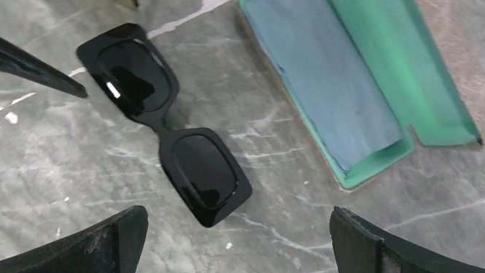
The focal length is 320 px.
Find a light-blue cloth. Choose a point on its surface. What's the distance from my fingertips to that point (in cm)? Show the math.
Where the fingertips would meet: at (238, 214), depth: about 14.9 cm
Light-blue cloth: at (306, 43), depth: about 22.6 cm
Forward = object depth - fingertip depth = 22.6 - 14.9 = 7.7 cm
Right of the fingertips: about 4.5 cm
Down from the fingertips: about -11.1 cm
Straight-line distance = sqrt(forward^2 + right^2 + down^2) = sqrt(7.7^2 + 4.5^2 + (-11.1)^2) = 14.2 cm
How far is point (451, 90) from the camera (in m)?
0.172
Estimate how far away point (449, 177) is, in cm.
25.7
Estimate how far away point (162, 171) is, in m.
0.234
